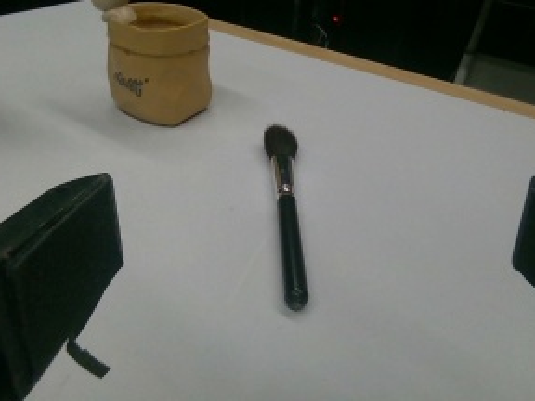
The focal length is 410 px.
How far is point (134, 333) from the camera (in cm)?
17.5
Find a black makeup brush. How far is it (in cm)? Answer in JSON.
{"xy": [279, 138], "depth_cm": 28.7}
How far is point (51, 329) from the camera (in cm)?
6.5
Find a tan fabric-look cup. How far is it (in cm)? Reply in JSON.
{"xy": [160, 45], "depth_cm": 28.4}
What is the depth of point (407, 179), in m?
0.287
